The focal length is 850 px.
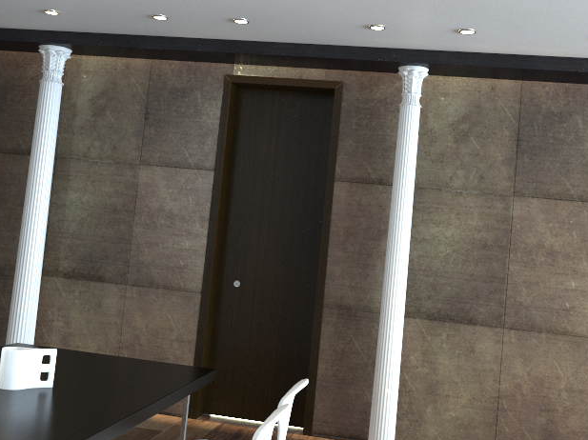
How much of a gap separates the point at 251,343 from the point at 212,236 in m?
0.94

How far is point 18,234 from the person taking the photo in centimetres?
712

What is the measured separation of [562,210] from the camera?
21.3ft

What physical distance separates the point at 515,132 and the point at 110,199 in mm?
3307

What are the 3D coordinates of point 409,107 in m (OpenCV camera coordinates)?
(0.87, -0.85, 6.40)

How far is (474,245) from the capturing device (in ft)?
21.6

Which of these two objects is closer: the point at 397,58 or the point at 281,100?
the point at 397,58

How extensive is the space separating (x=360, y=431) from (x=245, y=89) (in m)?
2.94

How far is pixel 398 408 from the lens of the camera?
21.7ft

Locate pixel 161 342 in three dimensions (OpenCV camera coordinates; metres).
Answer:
(-1.08, 1.00, 6.89)

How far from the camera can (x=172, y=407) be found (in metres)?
6.85

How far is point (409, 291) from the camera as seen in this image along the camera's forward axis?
21.8 feet

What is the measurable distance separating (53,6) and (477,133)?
131 inches

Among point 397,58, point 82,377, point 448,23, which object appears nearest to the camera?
point 82,377

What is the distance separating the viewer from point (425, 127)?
667 centimetres

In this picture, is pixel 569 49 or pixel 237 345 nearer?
pixel 569 49

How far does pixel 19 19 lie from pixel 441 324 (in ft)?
13.2

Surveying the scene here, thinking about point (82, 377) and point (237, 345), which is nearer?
point (82, 377)

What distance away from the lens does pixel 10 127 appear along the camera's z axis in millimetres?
7175

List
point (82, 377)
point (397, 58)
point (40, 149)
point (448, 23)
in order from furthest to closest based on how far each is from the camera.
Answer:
point (40, 149) → point (397, 58) → point (448, 23) → point (82, 377)

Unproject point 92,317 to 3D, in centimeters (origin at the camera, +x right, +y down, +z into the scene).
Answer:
(-167, 81, 699)

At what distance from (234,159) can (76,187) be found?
4.46 feet

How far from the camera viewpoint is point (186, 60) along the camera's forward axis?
691 cm
